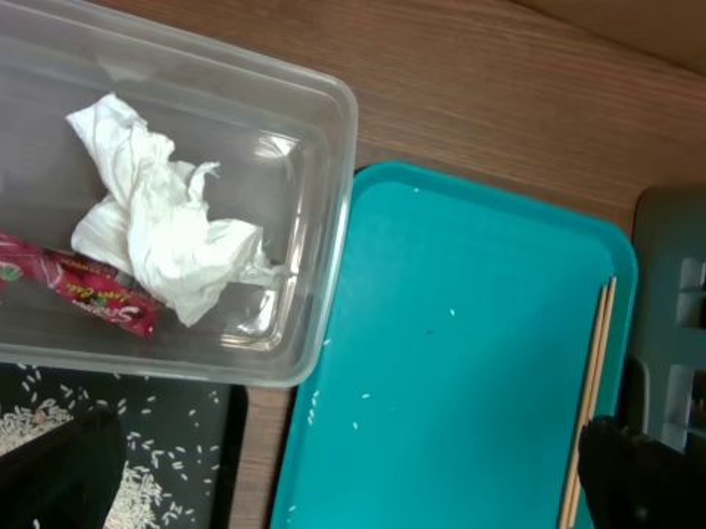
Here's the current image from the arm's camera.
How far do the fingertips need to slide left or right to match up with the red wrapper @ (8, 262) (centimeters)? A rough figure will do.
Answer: Left by 22cm
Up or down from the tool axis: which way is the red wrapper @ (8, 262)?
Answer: Down
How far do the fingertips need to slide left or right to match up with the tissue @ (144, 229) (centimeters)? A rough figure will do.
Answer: Left by 13cm
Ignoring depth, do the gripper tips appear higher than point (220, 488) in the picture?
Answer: Yes
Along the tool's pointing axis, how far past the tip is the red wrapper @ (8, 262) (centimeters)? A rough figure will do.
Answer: Around 20cm
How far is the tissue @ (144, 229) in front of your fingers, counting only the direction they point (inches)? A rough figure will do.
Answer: Around 8in
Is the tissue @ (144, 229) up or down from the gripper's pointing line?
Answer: Down
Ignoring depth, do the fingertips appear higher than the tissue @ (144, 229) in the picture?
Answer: No
